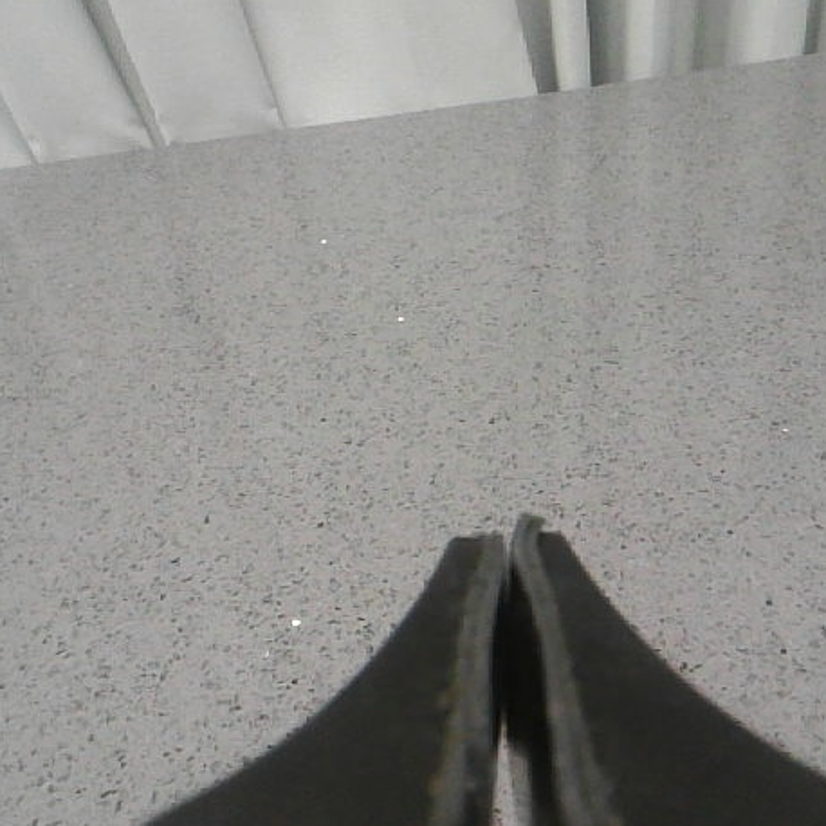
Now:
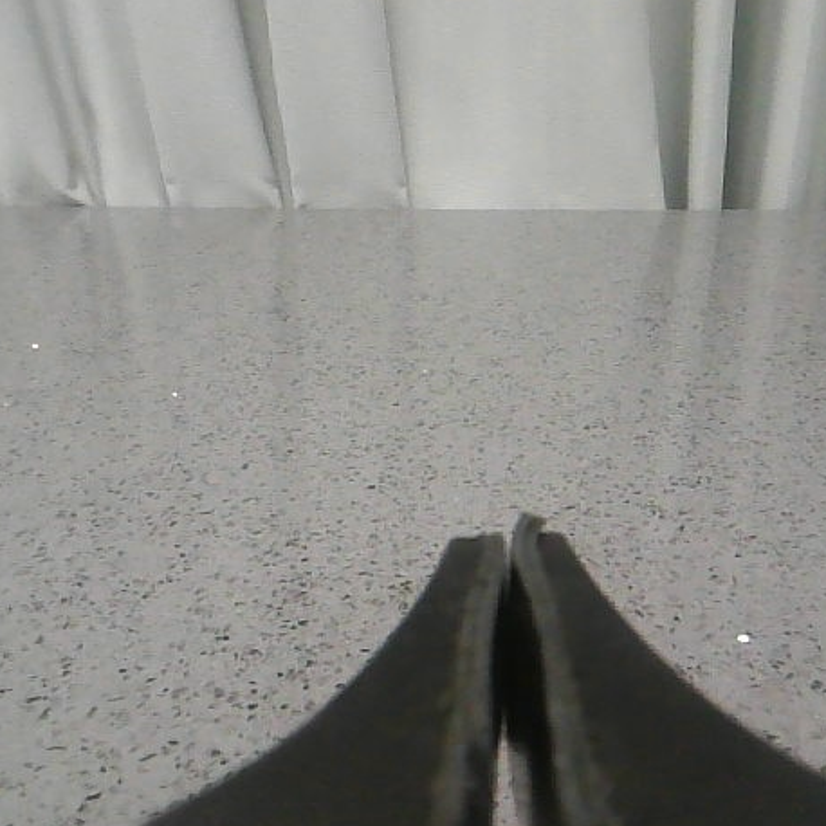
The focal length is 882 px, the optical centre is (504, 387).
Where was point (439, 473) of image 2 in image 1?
[373, 493]
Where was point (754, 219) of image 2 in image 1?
[623, 94]
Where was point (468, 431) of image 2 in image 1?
[390, 438]
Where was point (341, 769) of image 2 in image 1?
on the gripper
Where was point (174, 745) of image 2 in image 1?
hidden
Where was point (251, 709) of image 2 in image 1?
hidden
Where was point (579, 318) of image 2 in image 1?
[471, 270]
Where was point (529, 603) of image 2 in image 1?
on the gripper
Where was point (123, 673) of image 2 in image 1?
[165, 750]
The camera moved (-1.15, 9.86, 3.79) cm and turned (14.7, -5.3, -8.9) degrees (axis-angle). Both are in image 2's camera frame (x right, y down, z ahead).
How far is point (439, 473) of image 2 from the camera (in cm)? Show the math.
Same point in image 1: (373, 493)
Lens distortion: small
Without the rotation = (373, 493) rotated by (-14.7, 5.3, 8.9) degrees = (416, 715)
Disparity in y = 715 - 473 = 242 px
Pixels from centre = 715 - 387 = 328 px
Depth = (focal length * move down - pixels from centre * move ahead) / disparity = (882 * 9.86 - 328 * 3.79) / 242 = (8696.52 - 1243.12) / 242 = 7453.4 / 242 = 30.8 cm
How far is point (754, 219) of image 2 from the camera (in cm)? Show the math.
Same point in image 1: (623, 94)
Lens distortion: small
Without the rotation = (623, 94) rotated by (-14.7, 5.3, 8.9) degrees = (726, 354)
Disparity in y = 354 - 219 = 135 px
Pixels from centre = 354 - 387 = -33 px
Depth = (focal length * move down - pixels from centre * move ahead) / disparity = (882 * 9.86 - (-33) * 3.79) / 135 = (8696.52 - (-125.07)) / 135 = 8821.59 / 135 = 65.3 cm
